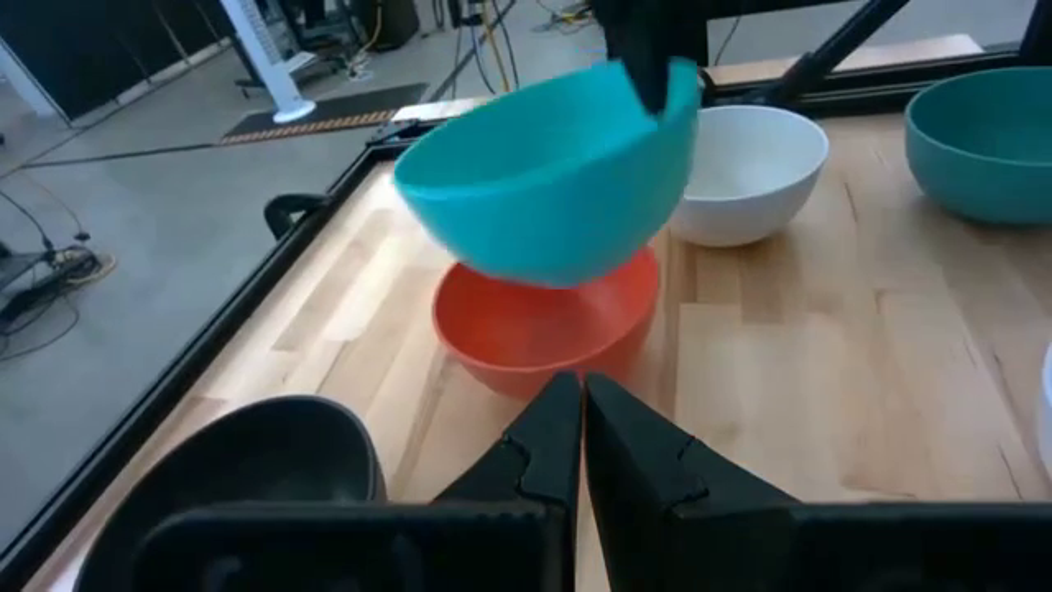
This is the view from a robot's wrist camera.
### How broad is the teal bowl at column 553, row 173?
Maybe 12.4 centimeters.

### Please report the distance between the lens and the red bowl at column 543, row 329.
About 40.1 centimeters.

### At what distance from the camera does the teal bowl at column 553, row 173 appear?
The camera is 20.3 centimeters from the teal bowl at column 553, row 173.

